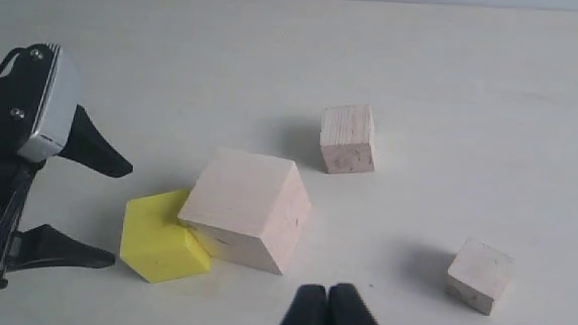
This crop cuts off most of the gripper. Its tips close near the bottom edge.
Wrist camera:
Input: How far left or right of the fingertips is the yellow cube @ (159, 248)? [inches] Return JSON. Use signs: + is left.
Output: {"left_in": 5.5}
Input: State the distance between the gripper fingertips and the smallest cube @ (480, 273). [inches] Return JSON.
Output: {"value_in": 11.7}
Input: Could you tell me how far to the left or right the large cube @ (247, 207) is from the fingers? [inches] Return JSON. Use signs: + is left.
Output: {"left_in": 2.4}
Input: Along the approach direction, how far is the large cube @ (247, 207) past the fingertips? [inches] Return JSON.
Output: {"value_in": 11.1}
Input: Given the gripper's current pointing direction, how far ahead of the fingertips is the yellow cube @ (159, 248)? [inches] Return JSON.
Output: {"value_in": 11.3}
